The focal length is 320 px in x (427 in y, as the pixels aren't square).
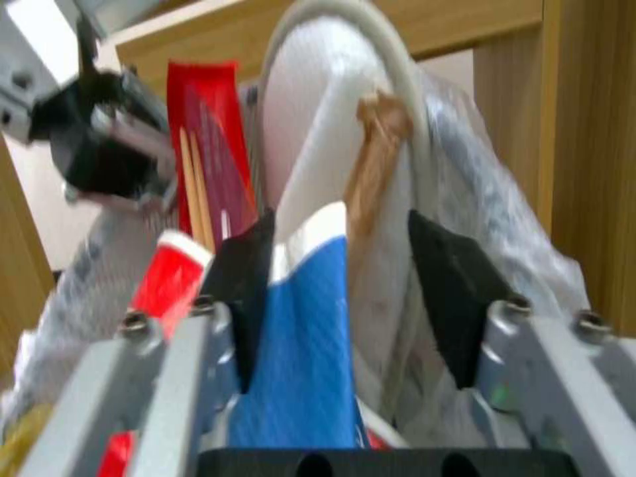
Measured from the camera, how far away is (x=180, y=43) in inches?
17.51

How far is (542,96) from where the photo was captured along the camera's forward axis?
0.364 metres

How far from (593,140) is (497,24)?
0.727 feet

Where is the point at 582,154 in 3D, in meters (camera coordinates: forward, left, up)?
(0.465, -0.384, 0.088)

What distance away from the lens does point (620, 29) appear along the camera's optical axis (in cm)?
37.8

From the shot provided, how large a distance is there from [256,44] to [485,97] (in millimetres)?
423

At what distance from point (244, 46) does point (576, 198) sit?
52.1 cm

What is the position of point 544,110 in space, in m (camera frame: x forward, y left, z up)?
(0.370, -0.261, 0.108)

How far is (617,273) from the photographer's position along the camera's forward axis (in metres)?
0.410

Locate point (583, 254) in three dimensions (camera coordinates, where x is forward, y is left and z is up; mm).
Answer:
(483, -402, -23)

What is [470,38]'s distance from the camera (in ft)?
1.162

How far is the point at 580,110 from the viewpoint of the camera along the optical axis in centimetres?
45.8

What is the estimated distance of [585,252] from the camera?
0.477 m

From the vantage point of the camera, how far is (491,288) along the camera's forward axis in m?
0.088

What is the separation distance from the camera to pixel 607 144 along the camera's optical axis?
0.410 meters
